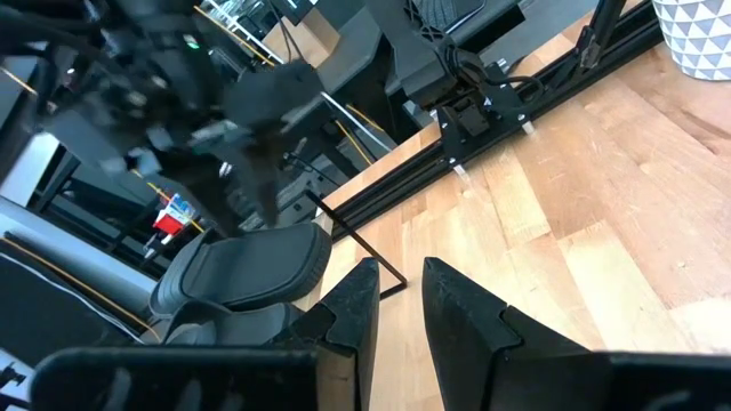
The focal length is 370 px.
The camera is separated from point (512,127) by 48.9 centimeters.
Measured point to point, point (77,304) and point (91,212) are 106.3 centimeters apart.
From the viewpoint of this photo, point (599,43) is 43.5 centimeters away.
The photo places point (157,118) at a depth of 23.3 centimeters.
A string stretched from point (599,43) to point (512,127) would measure 13.2 centimeters.
